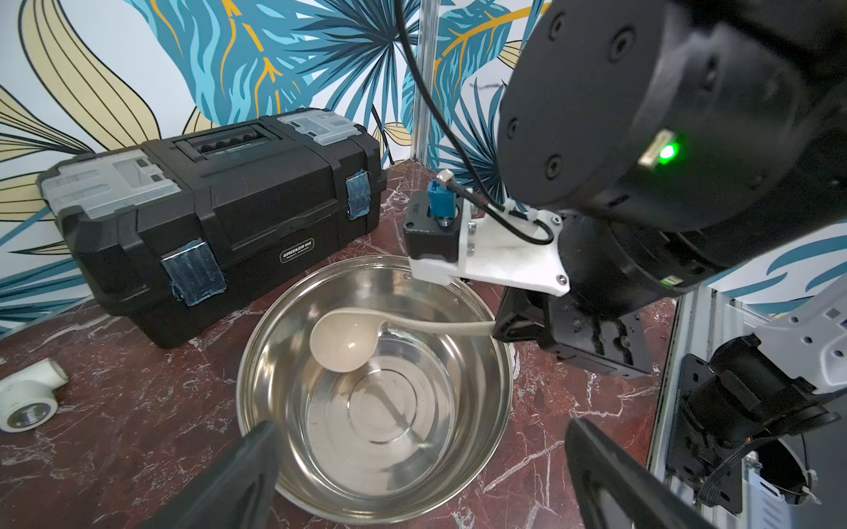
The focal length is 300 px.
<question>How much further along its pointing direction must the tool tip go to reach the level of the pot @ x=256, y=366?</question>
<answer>5.8 inches</answer>
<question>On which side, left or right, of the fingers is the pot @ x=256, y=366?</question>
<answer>left</answer>
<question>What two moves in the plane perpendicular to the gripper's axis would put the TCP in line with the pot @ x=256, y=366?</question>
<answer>left by 6.2 inches / down by 4.8 inches</answer>
